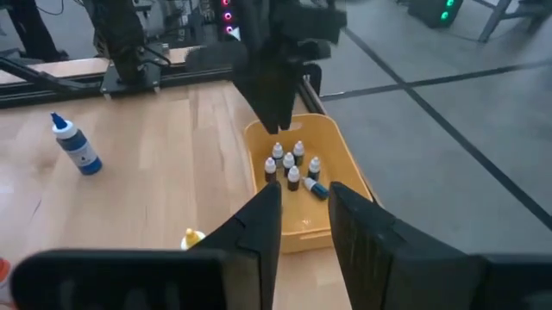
1. Determine how far the end effector tips are from the white-capped bottle near <288, 158>. (Unit: inches) Roughly is fine.
13
